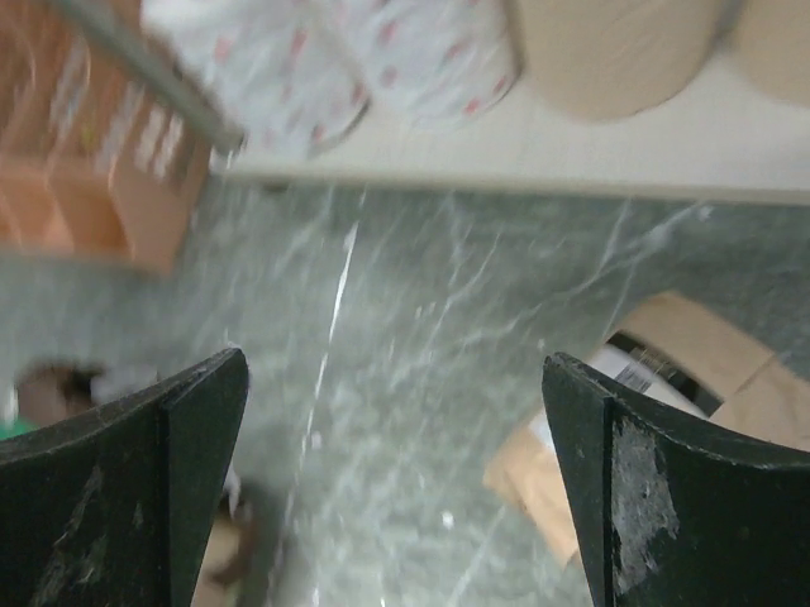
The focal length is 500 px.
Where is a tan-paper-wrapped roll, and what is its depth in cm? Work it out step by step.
Location: (603, 57)
Edge pixels: (525, 60), (704, 60)
Apparent span = 704 − 525 = 179 px
Physical span ≈ 10.2 cm
Distance = focal length × physical span ÷ apparent span = 500 × 10.2 ÷ 179 = 28.5 cm
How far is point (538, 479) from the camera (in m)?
0.229
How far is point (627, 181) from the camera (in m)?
0.292
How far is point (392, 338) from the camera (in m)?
0.377
